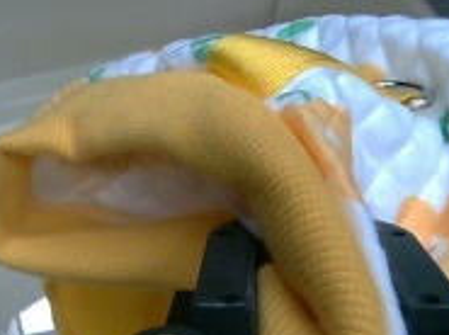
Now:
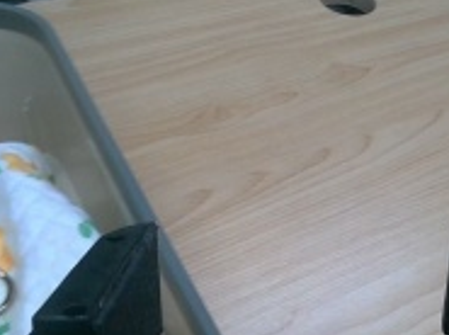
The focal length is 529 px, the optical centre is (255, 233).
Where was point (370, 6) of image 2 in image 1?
out of view
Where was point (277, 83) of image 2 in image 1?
out of view
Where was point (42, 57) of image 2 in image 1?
out of view
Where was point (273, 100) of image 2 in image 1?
out of view
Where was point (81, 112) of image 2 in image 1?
out of view
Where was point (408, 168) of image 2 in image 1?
out of view
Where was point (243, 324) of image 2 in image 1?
out of view
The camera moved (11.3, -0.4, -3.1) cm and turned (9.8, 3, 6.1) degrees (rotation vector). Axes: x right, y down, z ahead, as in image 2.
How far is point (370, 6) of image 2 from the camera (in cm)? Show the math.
Match in image 1: out of view, so can't triangulate
Depth by eye ~ 45.8 cm
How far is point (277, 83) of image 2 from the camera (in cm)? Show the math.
Match in image 1: out of view, so can't triangulate
Depth by eye ~ 37.3 cm
